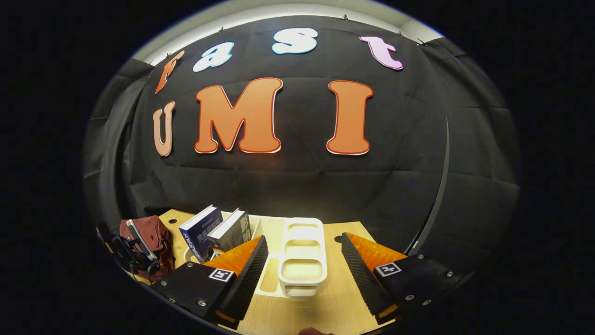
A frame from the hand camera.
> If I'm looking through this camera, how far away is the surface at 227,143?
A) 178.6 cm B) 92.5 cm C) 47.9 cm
C
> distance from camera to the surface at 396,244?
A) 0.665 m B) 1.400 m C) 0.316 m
A
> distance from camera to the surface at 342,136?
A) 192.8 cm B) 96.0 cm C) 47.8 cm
C
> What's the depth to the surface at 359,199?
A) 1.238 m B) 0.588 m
B
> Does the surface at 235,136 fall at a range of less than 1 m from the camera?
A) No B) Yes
B
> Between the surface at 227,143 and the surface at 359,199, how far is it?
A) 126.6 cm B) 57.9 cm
B
